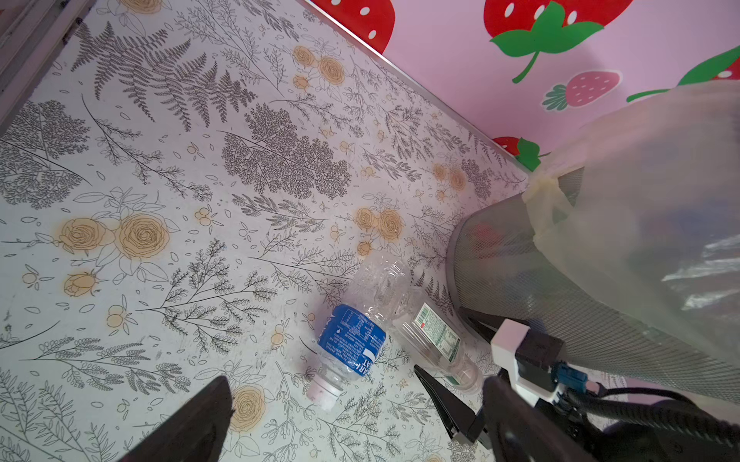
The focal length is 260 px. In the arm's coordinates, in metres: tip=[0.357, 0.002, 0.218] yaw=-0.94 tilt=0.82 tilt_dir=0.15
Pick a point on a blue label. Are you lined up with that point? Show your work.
Blue label: at (353, 339)
Going straight down, the gripper lands at: (269, 339)
Error right in the image: about 0.069 m
Error up in the image: about 0.001 m
Image right, in the arm's axes = (cos(yaw), sin(yaw)) = (cos(-0.94), sin(-0.94)) = (0.590, -0.808)
Image up, in the arm's axes = (-sin(yaw), cos(yaw)) = (0.808, 0.590)
Move = error right * image right + error up * image up = 0.069 * (0.590, -0.808) + 0.001 * (0.808, 0.590) = (0.042, -0.055) m
Goal = tip + move = (0.357, 0.002) + (0.042, -0.055) = (0.399, -0.053) m
Distance to move = sqrt(0.042^2 + (-0.055)^2) = 0.069 m
Lined up (within 0.02 m)? 0.069 >= 0.02, so no
